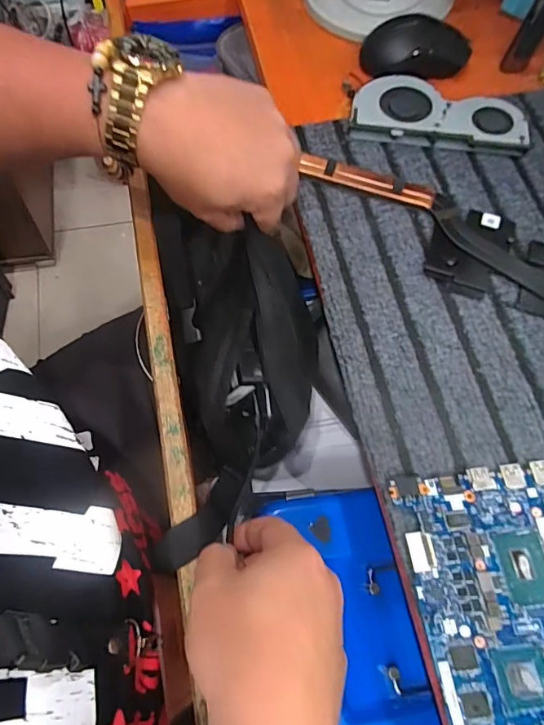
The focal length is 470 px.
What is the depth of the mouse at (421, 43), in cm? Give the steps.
Endpoints: (361, 45), (471, 49)
Physical size ≈ 10.6 cm
Size in the image = sqrt((471 - 361)^2 + (49 - 45)^2) = 110 px
Depth = focal length * physical size / size in the image = 470 * 10.6 / 110 = 45.3 cm
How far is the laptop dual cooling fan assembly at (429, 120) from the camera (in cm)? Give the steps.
Endpoints: (351, 104), (528, 124)
Physical size ≈ 16.3 cm
Size in the image = sqrt((528 - 351)^2 + (124 - 104)^2) = 178 px
Depth = focal length * physical size / size in the image = 470 * 16.3 / 178 = 43.0 cm
